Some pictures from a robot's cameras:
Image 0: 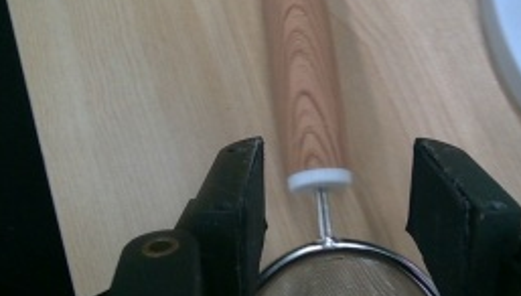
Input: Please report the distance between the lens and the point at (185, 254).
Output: around 6.9 centimeters
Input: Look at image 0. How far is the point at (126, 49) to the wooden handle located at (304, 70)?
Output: around 8.7 centimeters
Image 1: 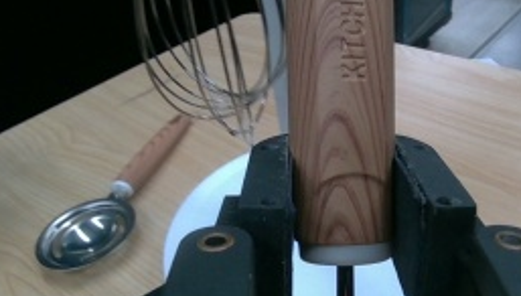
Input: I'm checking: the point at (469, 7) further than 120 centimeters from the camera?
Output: yes
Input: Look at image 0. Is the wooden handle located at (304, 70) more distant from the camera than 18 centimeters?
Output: no
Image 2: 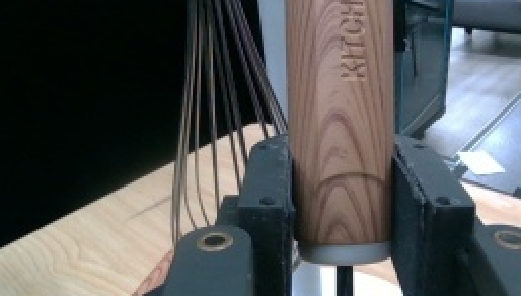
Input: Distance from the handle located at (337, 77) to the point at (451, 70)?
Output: around 307.6 centimeters
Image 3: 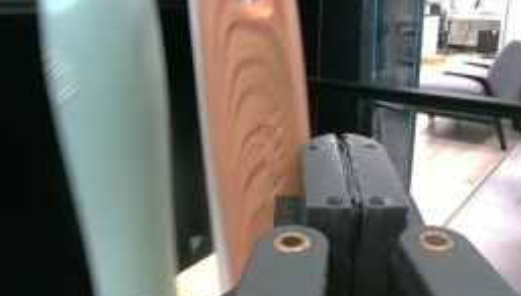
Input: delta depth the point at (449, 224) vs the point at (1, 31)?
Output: around 102.3 centimeters
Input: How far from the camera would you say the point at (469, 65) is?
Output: around 335.6 centimeters
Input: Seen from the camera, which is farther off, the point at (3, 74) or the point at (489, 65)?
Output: the point at (489, 65)
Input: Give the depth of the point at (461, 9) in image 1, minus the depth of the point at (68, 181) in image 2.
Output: 103.2 centimeters
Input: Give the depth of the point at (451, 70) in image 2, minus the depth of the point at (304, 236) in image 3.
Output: 277.2 centimeters
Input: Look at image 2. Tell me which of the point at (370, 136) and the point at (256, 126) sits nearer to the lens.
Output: the point at (370, 136)
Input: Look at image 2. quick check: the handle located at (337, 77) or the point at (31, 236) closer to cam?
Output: the handle located at (337, 77)
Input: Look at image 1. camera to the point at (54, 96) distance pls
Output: around 119.5 centimeters
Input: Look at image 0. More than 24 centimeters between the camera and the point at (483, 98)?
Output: no
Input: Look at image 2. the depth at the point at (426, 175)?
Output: around 8.2 centimeters
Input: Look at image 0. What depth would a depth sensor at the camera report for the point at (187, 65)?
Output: around 18.1 centimeters
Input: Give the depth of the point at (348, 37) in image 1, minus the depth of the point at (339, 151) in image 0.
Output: -4.3 centimeters
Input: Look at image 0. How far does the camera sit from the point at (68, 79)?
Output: around 19.5 centimeters
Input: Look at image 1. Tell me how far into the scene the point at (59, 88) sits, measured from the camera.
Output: around 120.0 centimeters
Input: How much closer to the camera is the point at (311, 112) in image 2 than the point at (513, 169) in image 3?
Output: 246.7 centimeters
